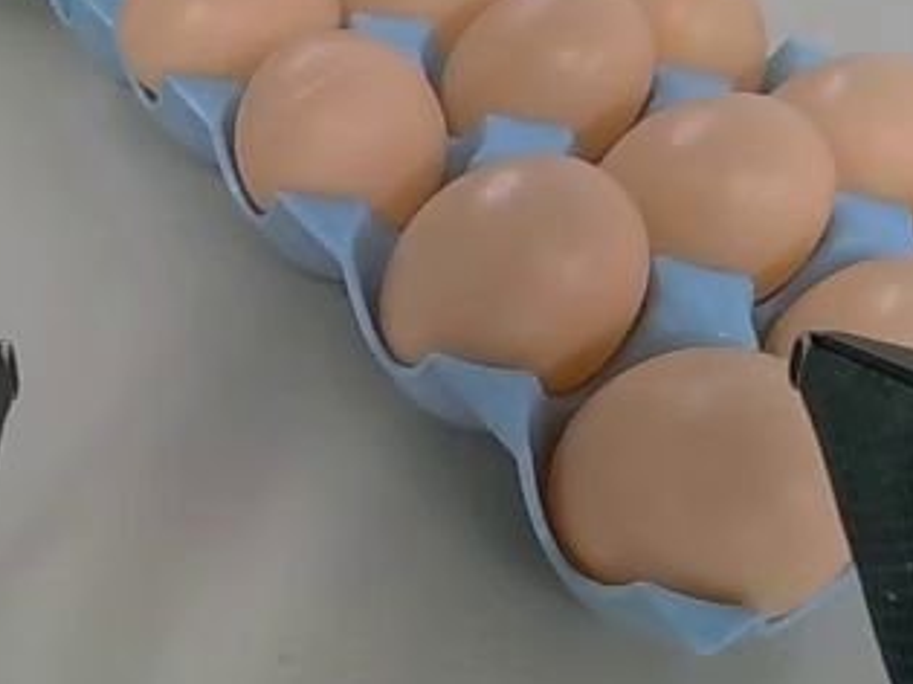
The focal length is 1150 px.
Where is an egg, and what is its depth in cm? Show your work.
Position in the image: (517, 270)
Opposite edges: (399, 243), (644, 291)
Size in pixels = √((644 - 399)² + (291 - 243)²) = 250 px
Physical size ≈ 4.2 cm
Depth = focal length × physical size / size in pixels = 1150 × 4.2 / 250 = 19.3 cm
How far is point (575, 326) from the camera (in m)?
0.18
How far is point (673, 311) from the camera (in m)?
0.19
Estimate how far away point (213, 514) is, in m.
0.19
